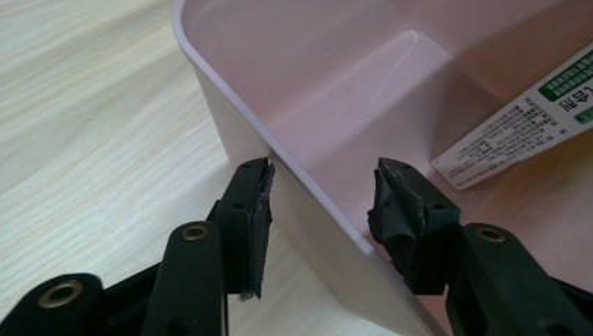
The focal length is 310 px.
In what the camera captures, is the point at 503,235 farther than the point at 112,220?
No

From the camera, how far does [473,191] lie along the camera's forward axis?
8.71 inches

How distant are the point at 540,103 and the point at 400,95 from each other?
0.118 meters

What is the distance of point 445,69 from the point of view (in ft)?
0.852

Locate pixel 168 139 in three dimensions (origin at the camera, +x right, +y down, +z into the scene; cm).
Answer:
(-9.1, -2.1, 21.9)

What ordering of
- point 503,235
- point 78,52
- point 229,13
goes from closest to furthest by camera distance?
point 503,235 → point 229,13 → point 78,52

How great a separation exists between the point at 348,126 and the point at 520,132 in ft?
0.359

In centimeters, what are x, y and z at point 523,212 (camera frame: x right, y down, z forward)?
(14.8, 2.9, 19.9)

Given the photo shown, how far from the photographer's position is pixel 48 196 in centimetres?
19.8

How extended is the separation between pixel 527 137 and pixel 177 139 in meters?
0.211

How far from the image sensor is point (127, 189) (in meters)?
0.204

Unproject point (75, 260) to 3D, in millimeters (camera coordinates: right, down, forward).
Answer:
(-136, 57, 187)

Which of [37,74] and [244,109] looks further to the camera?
[37,74]

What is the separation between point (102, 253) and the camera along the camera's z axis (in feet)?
0.620

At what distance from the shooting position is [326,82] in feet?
0.797

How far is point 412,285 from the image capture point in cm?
7.6

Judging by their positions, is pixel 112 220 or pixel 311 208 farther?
pixel 112 220

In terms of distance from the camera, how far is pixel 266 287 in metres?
0.189

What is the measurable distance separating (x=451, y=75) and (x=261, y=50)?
178 mm

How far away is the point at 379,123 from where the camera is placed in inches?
9.26

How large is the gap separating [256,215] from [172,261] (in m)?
0.021

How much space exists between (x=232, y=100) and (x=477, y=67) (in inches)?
9.88

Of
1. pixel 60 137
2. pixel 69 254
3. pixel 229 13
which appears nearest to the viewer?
pixel 229 13
